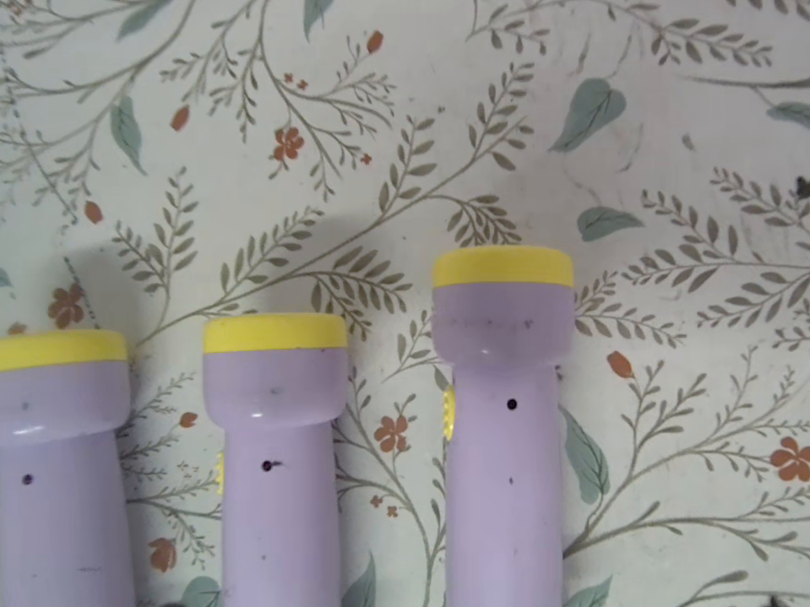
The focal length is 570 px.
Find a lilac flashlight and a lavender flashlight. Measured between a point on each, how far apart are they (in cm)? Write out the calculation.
Lilac flashlight: pixel (50, 385), depth ≈ 18.3 cm
Lavender flashlight: pixel (506, 304), depth ≈ 16.6 cm
Offset in the image plane ≈ 14.9 cm
Depth offset = 18.3 - 16.6 = 1.7 cm
Straight-line distance = √(offset in the image plane² + depth offset²) = √(14.9² + 1.7²) = 15.0 cm
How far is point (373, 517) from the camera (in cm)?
20.8
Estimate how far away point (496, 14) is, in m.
0.22
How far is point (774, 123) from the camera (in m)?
0.20
